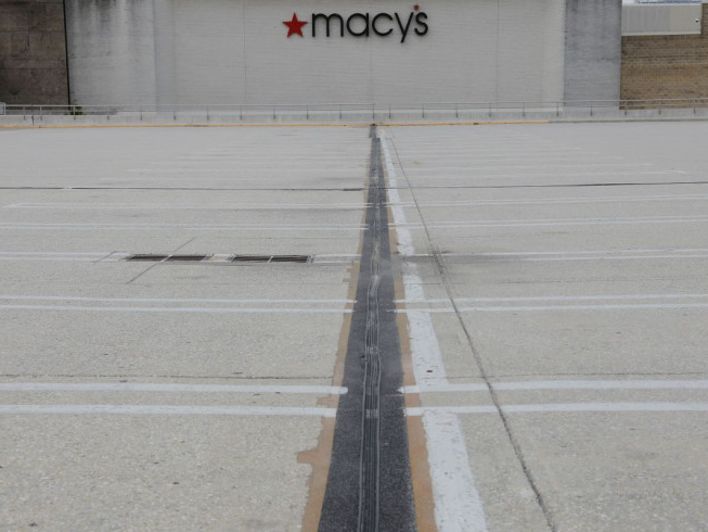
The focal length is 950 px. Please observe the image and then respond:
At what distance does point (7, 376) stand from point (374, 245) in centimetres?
528

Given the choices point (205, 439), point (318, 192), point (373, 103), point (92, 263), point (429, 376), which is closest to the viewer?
point (205, 439)

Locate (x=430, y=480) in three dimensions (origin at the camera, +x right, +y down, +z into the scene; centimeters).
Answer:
(33, 93, 414)

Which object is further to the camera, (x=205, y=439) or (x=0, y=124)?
(x=0, y=124)

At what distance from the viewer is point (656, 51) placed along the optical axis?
56170mm

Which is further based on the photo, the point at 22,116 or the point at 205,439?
the point at 22,116

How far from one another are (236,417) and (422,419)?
3.14 feet

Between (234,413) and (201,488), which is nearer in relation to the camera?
(201,488)

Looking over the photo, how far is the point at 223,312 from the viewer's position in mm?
7376

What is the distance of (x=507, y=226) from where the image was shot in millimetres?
11824

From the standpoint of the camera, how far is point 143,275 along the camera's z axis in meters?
8.89

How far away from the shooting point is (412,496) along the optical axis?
3993 millimetres

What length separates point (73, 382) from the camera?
5.59m

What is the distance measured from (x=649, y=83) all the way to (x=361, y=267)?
51595 millimetres

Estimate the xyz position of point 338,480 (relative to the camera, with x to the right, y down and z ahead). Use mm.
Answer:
(-66, 932, 4158)

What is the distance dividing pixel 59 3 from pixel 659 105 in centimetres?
3574

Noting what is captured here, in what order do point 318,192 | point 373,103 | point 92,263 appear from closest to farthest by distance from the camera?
point 92,263 < point 318,192 < point 373,103

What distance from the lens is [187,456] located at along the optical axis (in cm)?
445

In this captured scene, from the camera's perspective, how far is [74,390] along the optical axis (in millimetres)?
5443

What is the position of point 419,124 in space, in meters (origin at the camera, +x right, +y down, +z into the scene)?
(3.13, -6.80, 45.86)

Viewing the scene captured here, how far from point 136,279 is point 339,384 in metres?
3.77

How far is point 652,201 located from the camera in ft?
44.9

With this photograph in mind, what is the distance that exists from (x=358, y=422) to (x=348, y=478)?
2.19 feet
